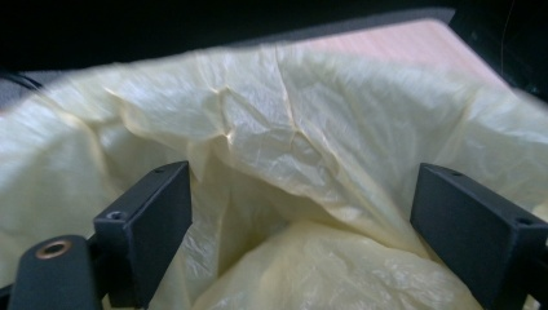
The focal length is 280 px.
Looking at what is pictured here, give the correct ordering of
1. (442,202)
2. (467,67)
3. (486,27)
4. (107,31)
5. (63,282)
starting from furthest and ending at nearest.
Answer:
(486,27) → (107,31) → (467,67) → (442,202) → (63,282)

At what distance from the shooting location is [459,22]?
1298 millimetres

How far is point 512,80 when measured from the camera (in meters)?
1.30

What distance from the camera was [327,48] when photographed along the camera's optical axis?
1.313ft

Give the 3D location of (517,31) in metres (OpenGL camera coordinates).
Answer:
(1.033, 0.522, -1.183)

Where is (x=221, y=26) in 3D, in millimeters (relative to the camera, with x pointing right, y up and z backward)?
(-192, 476, -1036)

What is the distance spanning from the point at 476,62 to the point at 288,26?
2.828 ft

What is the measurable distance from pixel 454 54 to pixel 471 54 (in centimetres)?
2.6

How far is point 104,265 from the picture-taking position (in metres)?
0.06

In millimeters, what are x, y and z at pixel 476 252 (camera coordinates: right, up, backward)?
(52, -25, -71)

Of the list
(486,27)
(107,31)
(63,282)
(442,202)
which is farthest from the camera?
(486,27)

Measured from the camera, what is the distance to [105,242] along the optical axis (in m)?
0.06

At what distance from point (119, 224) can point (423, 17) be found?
63.74 inches

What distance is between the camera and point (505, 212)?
0.07 metres

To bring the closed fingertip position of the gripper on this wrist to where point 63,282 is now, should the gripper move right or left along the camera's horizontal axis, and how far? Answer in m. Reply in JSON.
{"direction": "left", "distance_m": 0.046}

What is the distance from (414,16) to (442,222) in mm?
1523

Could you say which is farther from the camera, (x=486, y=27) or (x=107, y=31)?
(x=486, y=27)

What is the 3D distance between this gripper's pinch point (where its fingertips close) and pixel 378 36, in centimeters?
38.8

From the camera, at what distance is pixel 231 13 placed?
1010 millimetres

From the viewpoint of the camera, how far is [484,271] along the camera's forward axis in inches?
2.72

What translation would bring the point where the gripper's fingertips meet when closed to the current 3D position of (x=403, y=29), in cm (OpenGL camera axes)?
(19.3, 20.2, -32.0)

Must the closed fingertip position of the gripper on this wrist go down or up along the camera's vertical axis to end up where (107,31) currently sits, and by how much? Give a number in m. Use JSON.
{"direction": "up", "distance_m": 0.412}

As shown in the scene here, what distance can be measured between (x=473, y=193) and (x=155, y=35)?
110.4 centimetres

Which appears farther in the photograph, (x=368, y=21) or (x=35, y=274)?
(x=368, y=21)

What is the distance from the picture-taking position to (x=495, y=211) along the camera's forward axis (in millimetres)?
67

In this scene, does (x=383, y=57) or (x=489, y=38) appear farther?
(x=489, y=38)
